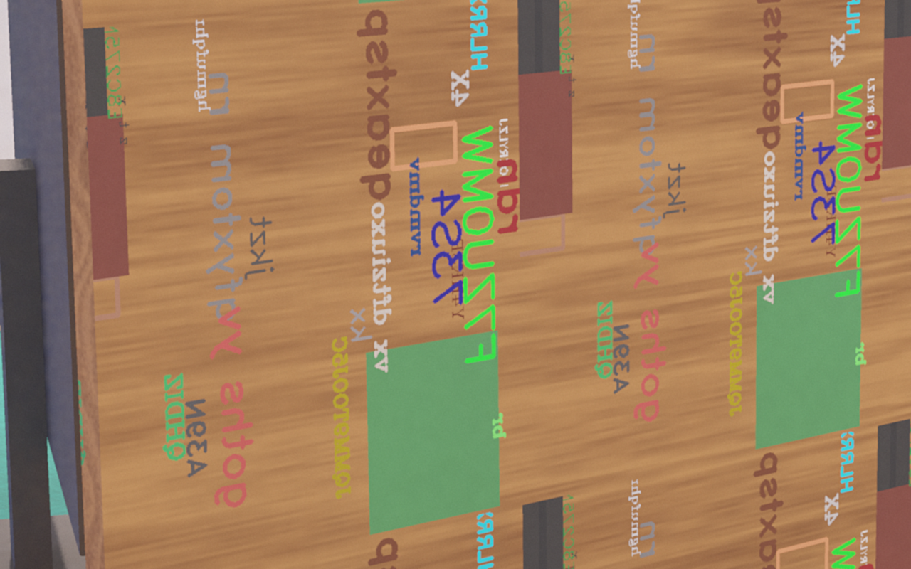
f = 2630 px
Not the pixel distance, the real one: how far is the spot at pixel <13, 493> from the spot at pixel <79, 467> (feet)?
Answer: 0.9
What's the depth to the spot at pixel <43, 476> (feet)?
Answer: 5.7
Check whether the spot at pixel <3, 474> lies at a greater depth than the spot at pixel <480, 234>.
Answer: yes
What is the true 3D distance from the spot at pixel <3, 474> to the spot at pixel <43, 476> (feet)?
Answer: 1.0
